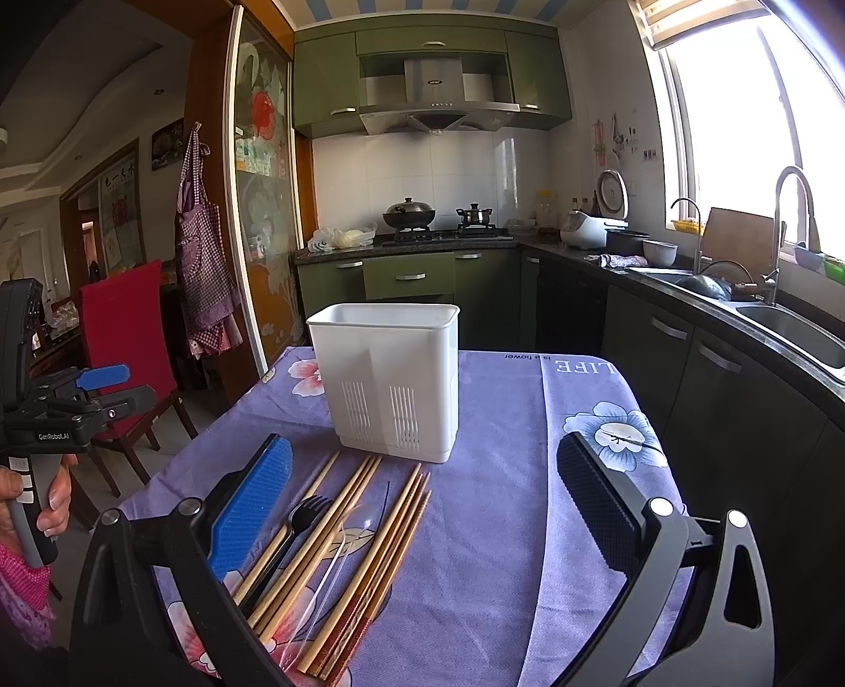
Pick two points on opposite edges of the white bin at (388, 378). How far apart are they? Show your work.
Real span ~ 16.2 cm
Opposite edges: (381, 453), (383, 303)
Span in pixels = sqrt((383 - 381)**2 + (453 - 303)**2) = 150 px
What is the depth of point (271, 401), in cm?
46.6
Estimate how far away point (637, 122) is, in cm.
104.5
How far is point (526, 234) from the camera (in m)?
2.01
